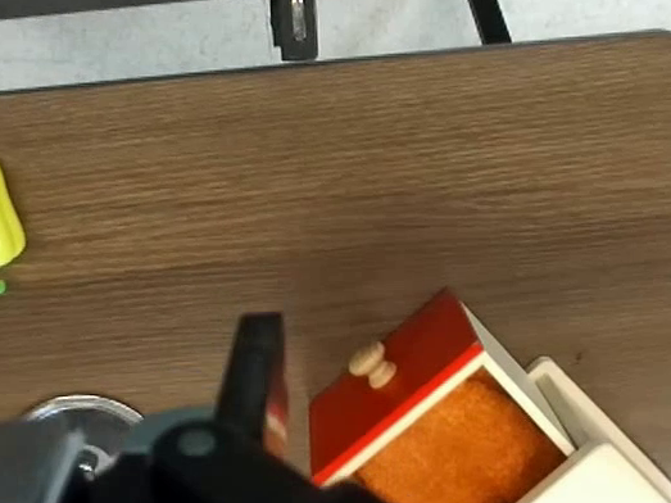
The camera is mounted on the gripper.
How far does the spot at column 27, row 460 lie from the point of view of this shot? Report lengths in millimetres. 109 millimetres
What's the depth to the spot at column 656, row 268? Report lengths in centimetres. 56.5 centimetres
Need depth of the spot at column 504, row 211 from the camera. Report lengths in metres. 0.548 metres
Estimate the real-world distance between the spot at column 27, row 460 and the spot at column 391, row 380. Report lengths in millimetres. 406 millimetres
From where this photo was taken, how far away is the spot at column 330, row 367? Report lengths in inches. 22.6 inches
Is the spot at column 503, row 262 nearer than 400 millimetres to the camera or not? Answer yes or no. no
